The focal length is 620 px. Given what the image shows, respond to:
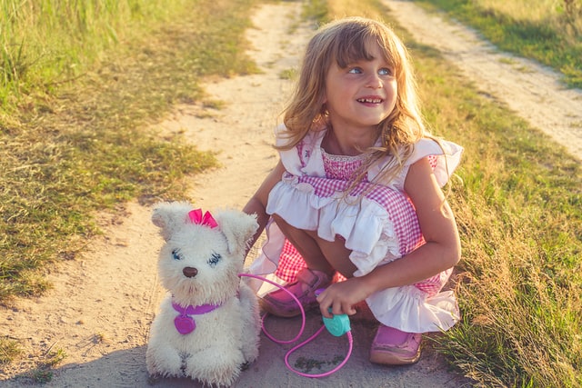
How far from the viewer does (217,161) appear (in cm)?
434

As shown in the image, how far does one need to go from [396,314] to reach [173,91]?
382 centimetres

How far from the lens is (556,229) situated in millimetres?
3164

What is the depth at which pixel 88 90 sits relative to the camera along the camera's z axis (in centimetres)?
525

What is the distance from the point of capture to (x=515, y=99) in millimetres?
6363

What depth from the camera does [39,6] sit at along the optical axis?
5.32 m

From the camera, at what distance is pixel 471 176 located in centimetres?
351

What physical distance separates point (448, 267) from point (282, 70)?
17.8 ft

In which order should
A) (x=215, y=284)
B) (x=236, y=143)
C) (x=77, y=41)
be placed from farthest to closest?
(x=77, y=41) → (x=236, y=143) → (x=215, y=284)

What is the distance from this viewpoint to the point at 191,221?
2217 mm

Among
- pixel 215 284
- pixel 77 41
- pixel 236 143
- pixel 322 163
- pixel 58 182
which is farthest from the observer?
pixel 77 41

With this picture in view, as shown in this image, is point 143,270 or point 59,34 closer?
point 143,270

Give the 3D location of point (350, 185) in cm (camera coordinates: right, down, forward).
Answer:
(23, -3, 243)

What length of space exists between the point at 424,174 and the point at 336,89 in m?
0.47

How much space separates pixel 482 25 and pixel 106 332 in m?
10.1

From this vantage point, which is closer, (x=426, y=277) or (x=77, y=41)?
(x=426, y=277)

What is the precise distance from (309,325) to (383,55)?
1157mm

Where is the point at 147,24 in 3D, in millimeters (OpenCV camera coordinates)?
(-1897, -2253, 8227)

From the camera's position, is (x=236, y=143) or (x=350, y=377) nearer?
(x=350, y=377)

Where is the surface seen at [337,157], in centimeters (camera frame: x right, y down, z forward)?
(19, -15, 254)

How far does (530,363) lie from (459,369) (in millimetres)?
262

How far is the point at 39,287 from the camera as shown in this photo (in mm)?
2756

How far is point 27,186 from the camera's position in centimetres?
349
